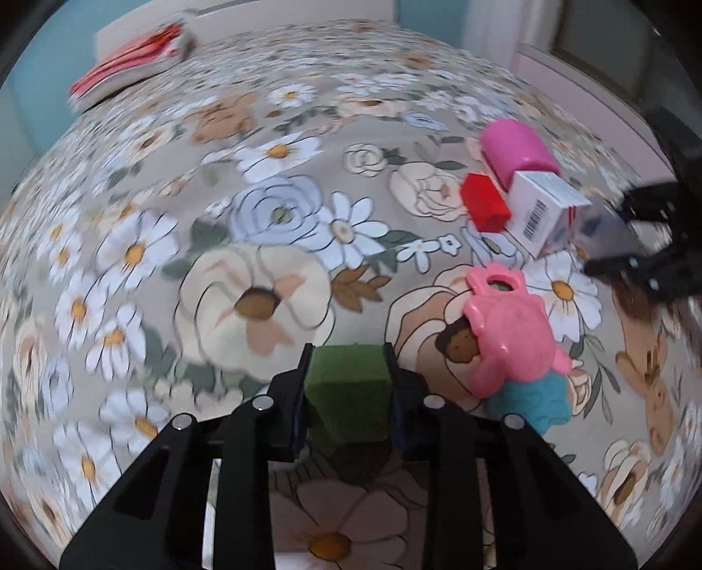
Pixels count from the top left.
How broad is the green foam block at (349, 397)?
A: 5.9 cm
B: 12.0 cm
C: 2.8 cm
C
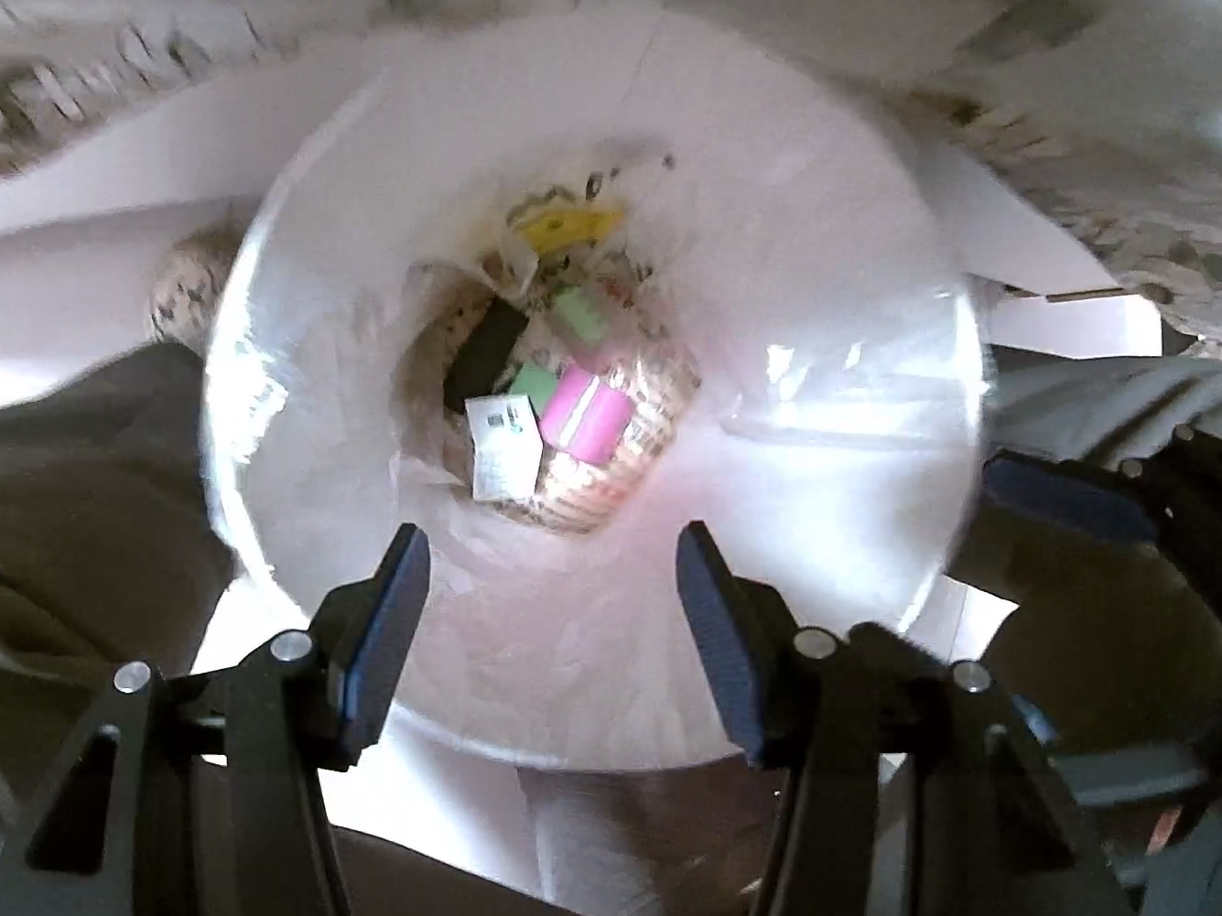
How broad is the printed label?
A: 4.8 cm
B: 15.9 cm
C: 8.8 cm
A
